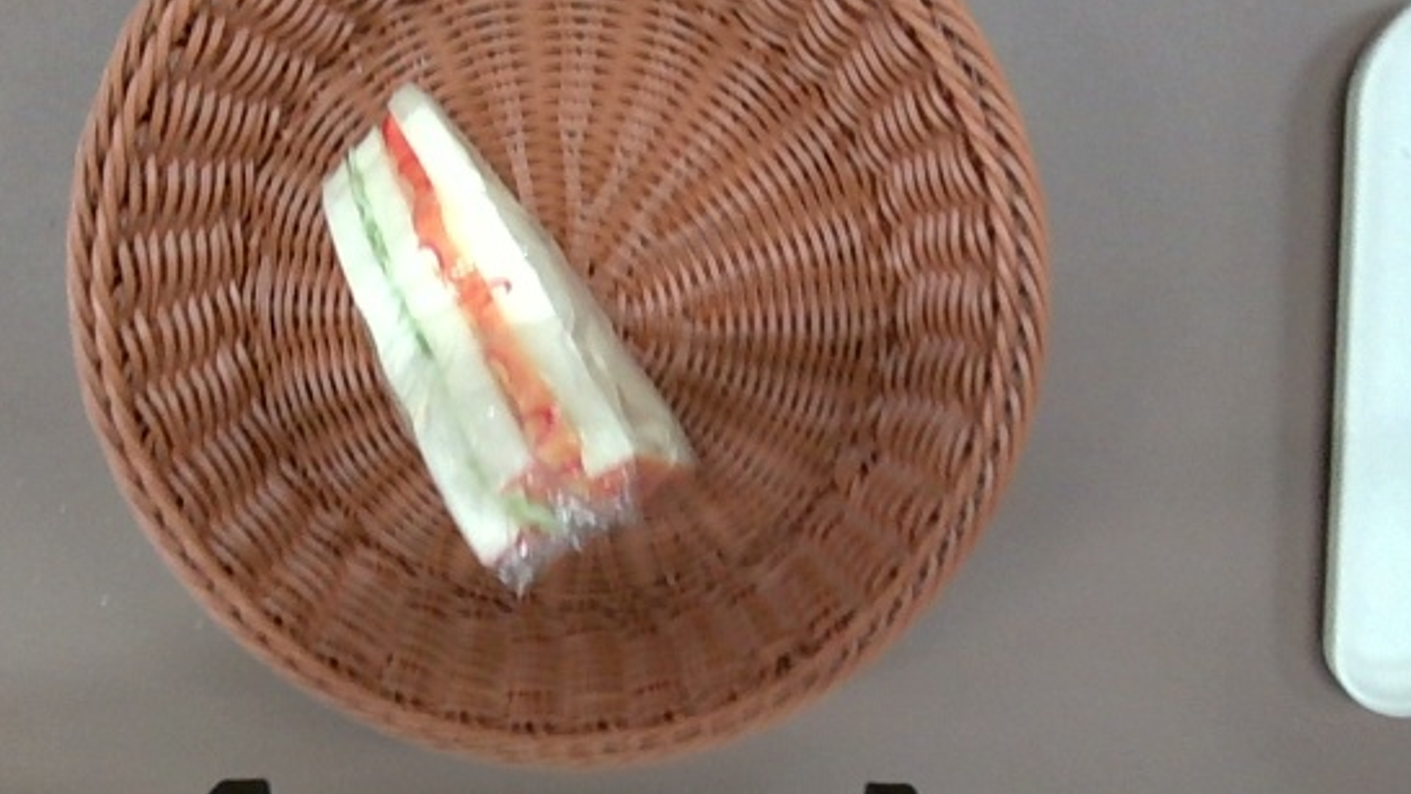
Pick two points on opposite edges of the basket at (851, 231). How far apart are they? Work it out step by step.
Physical size ≈ 28.7 cm
Edges: (71, 302), (1045, 302)
Size in pixels = 1045 - 71 = 974 px
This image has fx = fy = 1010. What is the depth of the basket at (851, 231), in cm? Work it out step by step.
Distance from the camera = focal length · physical size / size in pixels = 1010 · 28.7 / 974 = 29.8 cm
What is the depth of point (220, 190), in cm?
31.5
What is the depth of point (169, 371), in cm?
31.7
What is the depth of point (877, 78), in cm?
29.9
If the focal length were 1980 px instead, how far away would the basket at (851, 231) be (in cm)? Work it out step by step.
Distance from the camera = focal length · physical size / size in pixels = 1980 · 28.7 / 974 = 58.3 cm
